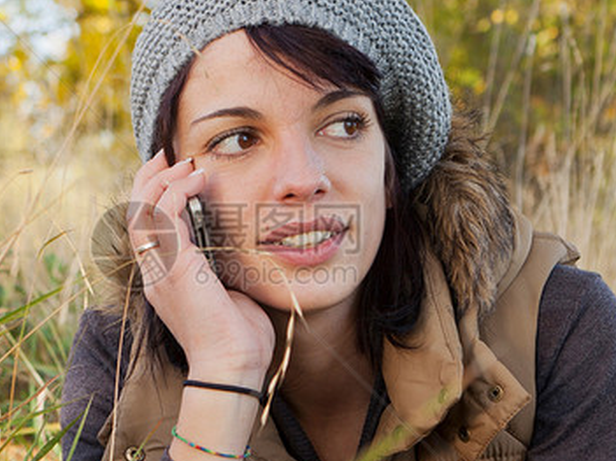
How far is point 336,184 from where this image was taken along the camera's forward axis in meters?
1.94

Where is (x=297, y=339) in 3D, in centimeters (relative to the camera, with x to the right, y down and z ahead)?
(-2, 22, 209)

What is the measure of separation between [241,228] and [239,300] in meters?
0.14

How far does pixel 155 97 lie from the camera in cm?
208

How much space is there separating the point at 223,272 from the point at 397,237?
1.22ft

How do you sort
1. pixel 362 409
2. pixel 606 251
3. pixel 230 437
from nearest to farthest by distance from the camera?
pixel 230 437
pixel 362 409
pixel 606 251

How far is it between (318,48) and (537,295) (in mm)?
633

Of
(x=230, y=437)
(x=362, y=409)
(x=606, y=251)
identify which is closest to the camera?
(x=230, y=437)

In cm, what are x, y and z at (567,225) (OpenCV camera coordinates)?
(101, -2, 405)

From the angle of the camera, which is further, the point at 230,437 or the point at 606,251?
the point at 606,251

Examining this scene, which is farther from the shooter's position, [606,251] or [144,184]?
[606,251]

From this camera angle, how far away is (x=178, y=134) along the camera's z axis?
81.3 inches

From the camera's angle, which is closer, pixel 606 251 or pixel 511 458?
pixel 511 458

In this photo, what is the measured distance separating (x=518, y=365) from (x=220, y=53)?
0.81 m

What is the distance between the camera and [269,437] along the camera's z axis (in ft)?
6.57

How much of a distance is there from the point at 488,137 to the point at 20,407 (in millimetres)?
1227

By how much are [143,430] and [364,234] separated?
1.85 feet

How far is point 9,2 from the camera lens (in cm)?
809

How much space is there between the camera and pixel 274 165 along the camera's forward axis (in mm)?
1922

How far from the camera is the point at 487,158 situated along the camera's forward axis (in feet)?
7.44

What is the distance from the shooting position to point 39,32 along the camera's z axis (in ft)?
21.6

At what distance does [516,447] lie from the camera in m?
1.95

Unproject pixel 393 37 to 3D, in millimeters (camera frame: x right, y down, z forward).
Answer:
(169, -386, 2056)
